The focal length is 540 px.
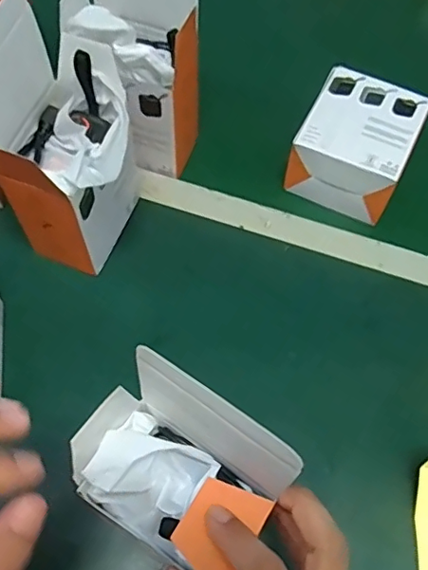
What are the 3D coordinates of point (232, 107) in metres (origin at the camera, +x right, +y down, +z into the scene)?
(0.028, -0.264, 0.854)

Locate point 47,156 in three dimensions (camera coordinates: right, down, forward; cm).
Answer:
(-12.8, -9.7, 42.8)

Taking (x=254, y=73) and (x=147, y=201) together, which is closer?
(x=147, y=201)

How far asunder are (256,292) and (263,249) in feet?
0.135

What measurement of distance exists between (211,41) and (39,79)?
16.96 inches

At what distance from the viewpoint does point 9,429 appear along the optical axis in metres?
0.231

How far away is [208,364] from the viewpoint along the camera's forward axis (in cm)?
48.4

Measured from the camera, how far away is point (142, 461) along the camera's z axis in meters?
0.281

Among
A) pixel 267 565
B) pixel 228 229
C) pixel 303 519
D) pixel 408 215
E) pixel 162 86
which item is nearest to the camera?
pixel 267 565

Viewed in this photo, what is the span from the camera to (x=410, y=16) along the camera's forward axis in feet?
2.662

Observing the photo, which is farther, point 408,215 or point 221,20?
point 408,215

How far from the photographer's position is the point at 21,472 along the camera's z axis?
0.732ft

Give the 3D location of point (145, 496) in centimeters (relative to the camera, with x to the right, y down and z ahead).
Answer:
(-3.8, 11.9, 28.8)

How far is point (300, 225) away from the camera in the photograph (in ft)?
1.704

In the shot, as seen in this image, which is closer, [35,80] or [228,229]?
[35,80]

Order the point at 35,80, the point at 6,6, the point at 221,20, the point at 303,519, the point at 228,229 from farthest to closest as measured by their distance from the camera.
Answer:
the point at 221,20
the point at 228,229
the point at 35,80
the point at 6,6
the point at 303,519

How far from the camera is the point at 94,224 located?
44.5cm

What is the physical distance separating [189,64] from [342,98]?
6.06 inches

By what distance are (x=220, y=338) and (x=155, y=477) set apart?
21.5 centimetres

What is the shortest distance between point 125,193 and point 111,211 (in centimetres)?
3.0

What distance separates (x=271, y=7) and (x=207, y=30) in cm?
9.4

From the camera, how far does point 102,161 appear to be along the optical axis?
1.340 ft

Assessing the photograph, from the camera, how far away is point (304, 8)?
79.6 centimetres
